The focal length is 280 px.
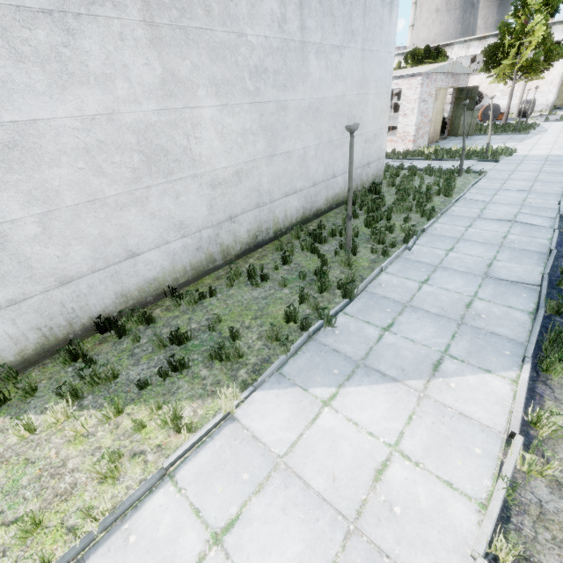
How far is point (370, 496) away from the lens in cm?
312

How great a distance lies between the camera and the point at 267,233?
9.12m

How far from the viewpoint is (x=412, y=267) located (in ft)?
23.5

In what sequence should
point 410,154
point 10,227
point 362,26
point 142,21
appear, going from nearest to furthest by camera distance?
point 10,227
point 142,21
point 362,26
point 410,154

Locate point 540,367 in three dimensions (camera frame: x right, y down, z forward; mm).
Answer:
(3983, 1319, 4328)

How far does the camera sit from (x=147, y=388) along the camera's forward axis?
4.67m

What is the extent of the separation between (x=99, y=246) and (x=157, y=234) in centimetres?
120

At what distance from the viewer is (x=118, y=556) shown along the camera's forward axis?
2.88m

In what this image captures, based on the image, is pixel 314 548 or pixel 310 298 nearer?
pixel 314 548

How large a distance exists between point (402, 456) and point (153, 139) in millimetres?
6914

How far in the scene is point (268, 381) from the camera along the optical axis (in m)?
4.50

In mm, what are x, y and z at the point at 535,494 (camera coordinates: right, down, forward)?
(2701, 2270, 2996)

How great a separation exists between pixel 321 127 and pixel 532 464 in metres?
9.84

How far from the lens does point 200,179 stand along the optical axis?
681 centimetres

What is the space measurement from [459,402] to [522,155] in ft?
67.1

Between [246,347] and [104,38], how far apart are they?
587 cm

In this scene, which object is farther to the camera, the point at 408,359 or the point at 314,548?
the point at 408,359

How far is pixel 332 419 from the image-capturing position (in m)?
3.92

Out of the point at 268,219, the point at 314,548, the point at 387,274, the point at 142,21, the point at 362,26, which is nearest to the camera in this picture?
the point at 314,548

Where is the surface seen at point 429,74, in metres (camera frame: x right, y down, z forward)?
(10.52, -14.71, 19.98)

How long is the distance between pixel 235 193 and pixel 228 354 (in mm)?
4615

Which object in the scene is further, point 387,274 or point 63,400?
point 387,274

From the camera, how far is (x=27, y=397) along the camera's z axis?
184 inches
